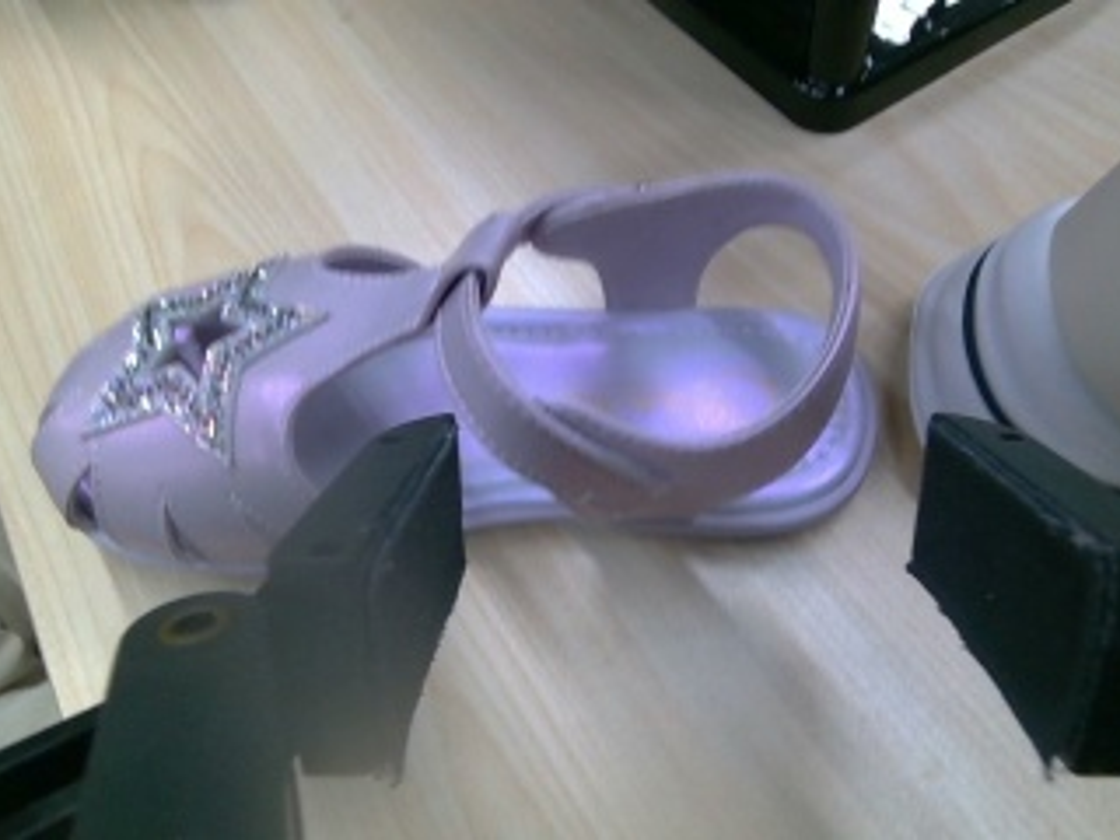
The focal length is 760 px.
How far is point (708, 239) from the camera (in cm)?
15.6
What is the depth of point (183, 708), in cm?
5.7
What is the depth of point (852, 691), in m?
0.149
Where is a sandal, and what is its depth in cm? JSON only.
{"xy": [295, 369], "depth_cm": 13.9}
